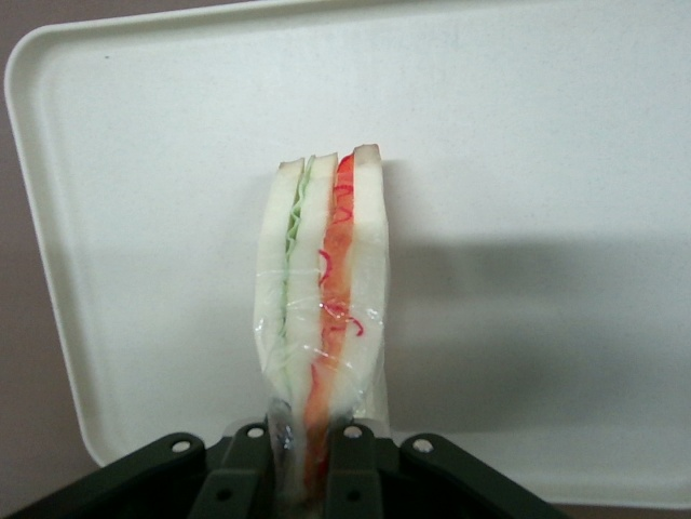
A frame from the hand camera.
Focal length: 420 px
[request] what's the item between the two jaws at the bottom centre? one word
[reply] Sandwich
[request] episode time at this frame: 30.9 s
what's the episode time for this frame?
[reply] 30.9 s
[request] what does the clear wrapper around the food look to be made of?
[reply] It looks like thin transparent plastic film.
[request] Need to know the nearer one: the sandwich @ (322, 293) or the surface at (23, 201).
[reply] sandwich @ (322, 293)
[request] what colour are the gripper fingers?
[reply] The gripper fingers are black.
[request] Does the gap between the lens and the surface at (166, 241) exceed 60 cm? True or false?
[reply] false
